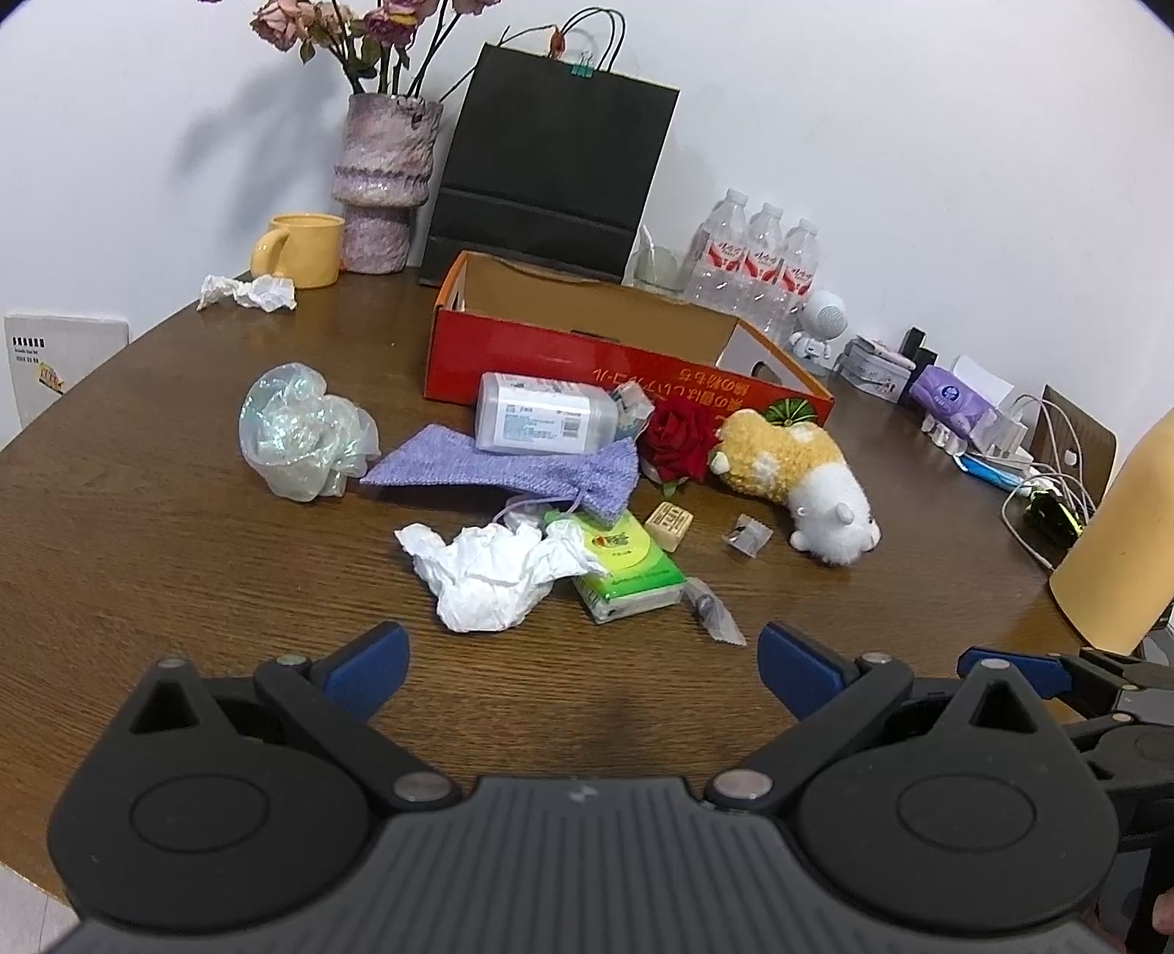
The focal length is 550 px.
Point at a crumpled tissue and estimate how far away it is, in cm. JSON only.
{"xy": [492, 573], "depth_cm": 22.5}
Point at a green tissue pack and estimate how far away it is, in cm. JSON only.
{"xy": [624, 566], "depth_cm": 26.5}
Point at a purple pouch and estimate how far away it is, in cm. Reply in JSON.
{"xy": [507, 467], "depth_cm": 27.6}
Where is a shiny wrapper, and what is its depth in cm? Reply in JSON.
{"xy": [305, 434], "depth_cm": 24.6}
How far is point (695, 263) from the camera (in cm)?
75.0
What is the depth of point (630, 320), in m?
0.607
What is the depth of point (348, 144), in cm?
54.1
